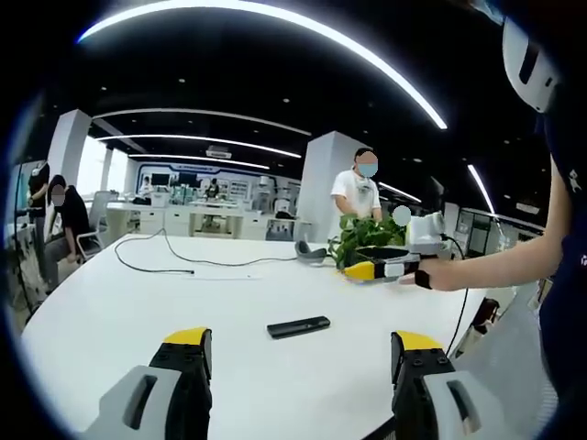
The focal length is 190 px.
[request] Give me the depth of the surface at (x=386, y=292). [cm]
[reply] 67.4cm
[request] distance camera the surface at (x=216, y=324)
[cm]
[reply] 35.9cm
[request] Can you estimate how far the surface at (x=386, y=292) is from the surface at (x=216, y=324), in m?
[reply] 0.596m
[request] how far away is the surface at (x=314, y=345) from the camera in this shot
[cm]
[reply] 35.5cm
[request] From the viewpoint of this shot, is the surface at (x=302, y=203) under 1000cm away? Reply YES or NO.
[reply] YES
